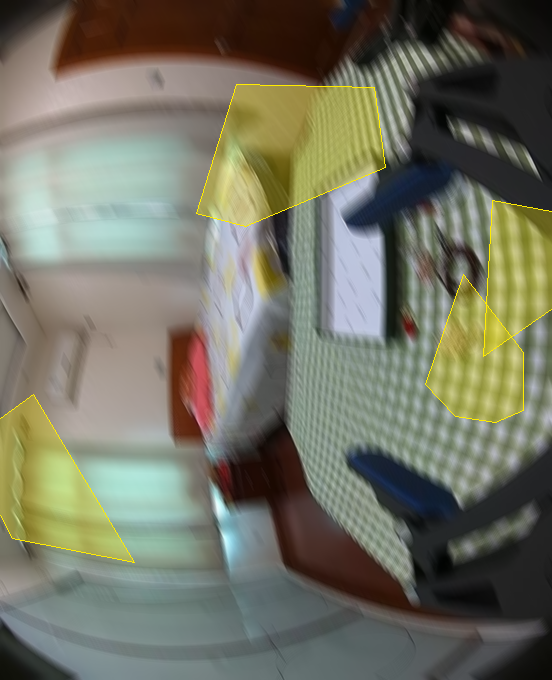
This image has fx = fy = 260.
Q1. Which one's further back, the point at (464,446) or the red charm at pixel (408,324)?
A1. I'd go with the red charm at pixel (408,324).

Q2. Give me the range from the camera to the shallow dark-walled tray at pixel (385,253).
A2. The shallow dark-walled tray at pixel (385,253) sits about 0.35 m away.

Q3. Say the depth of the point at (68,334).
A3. Somewhere near 2.46 m.

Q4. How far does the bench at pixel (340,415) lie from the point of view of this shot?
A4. The bench at pixel (340,415) sits about 0.52 m away.

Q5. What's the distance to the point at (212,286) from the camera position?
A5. Roughly 2.03 m from the viewpoint.

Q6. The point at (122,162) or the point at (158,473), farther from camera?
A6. The point at (158,473) is further.

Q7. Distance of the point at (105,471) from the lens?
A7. 1.86 m from the camera.

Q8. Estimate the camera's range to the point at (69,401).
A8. Maybe 2.13 m.

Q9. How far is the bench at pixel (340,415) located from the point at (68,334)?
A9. 3.29 m or so.

